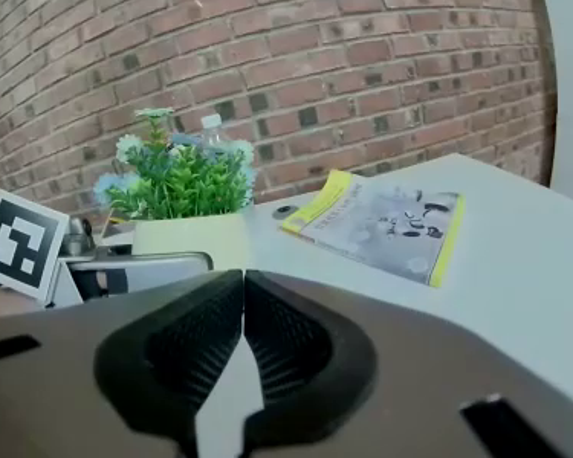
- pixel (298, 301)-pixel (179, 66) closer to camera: pixel (298, 301)
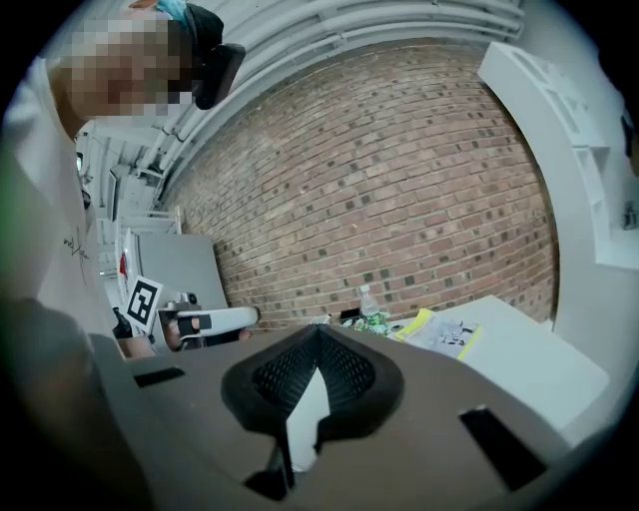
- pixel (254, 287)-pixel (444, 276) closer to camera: pixel (444, 276)
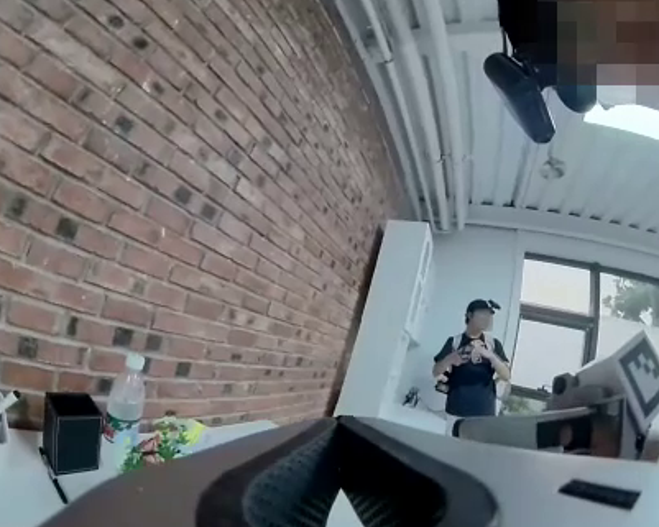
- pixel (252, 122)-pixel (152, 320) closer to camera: pixel (152, 320)
